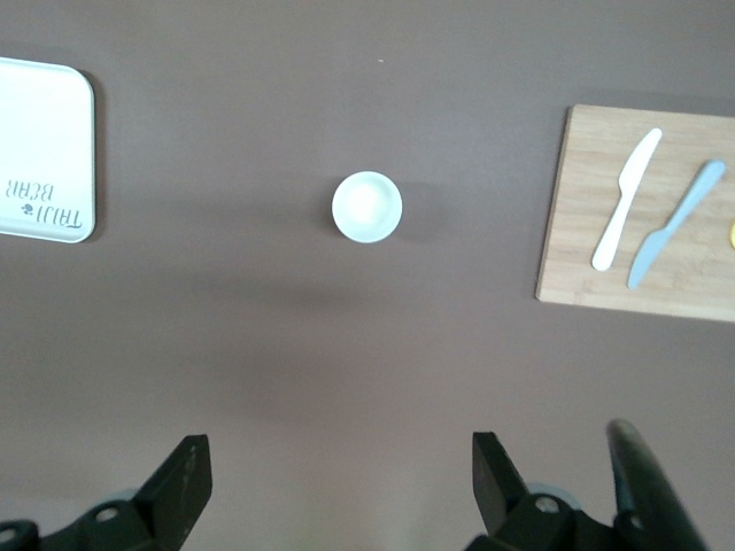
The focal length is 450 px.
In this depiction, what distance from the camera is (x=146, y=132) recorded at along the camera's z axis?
0.56 metres

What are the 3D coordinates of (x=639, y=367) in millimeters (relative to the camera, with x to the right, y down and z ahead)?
(359, 121, 589)

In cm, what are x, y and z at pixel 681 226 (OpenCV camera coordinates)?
(38.1, -6.2, 53.9)

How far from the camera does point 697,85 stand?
0.51 meters

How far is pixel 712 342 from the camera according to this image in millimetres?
576

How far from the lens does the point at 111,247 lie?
59.8cm

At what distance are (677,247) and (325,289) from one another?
0.45 m

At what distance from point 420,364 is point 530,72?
0.39 meters

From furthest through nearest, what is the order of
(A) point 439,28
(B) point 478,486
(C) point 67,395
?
(C) point 67,395, (A) point 439,28, (B) point 478,486

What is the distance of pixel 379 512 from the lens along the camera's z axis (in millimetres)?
664

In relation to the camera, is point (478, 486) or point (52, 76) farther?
point (52, 76)

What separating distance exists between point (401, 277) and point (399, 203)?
0.13 m

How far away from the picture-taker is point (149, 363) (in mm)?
632

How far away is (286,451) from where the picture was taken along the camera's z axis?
2.134 feet

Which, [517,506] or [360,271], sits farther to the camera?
[360,271]

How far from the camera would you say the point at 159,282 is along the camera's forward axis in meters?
0.60

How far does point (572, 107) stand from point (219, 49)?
16.83 inches
